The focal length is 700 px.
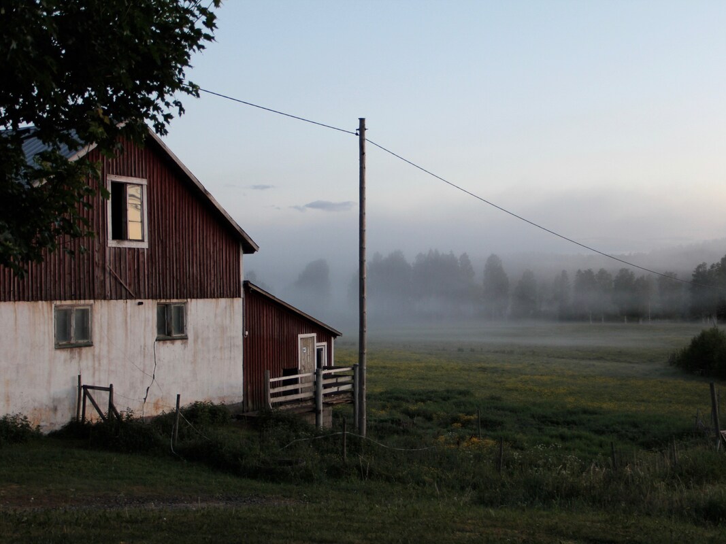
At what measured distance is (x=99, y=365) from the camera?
1982cm

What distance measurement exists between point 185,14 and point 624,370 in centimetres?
5547

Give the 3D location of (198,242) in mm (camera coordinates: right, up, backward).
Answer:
(-5447, 977, -22992)

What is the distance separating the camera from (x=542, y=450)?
23.4 m

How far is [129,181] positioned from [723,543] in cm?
1745

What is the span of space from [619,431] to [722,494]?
15.4 metres

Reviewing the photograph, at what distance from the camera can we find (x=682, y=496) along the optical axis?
1379cm

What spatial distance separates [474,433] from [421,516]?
16.7m

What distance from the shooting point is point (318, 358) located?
2742cm

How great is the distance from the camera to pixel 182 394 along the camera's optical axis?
2211 cm

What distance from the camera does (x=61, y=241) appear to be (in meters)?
18.4

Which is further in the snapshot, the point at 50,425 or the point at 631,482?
the point at 50,425

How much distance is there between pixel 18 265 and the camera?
28.6 ft

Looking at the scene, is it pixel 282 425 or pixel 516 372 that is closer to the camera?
pixel 282 425

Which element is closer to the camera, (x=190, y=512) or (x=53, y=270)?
(x=190, y=512)

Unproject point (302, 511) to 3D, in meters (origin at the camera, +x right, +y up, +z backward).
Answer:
(-0.98, -3.87, -11.26)

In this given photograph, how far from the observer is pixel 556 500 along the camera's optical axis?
13.7 metres

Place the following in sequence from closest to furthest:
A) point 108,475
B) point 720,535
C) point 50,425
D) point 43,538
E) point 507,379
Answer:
point 43,538 → point 720,535 → point 108,475 → point 50,425 → point 507,379

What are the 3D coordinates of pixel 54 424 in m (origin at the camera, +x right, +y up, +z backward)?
(-8.33, -4.12, -18.69)

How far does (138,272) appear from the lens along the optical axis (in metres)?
21.1

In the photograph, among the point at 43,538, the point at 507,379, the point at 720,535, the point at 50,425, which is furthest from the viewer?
the point at 507,379

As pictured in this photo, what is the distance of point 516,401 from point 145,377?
22.0 metres

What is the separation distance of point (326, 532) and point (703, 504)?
767 centimetres
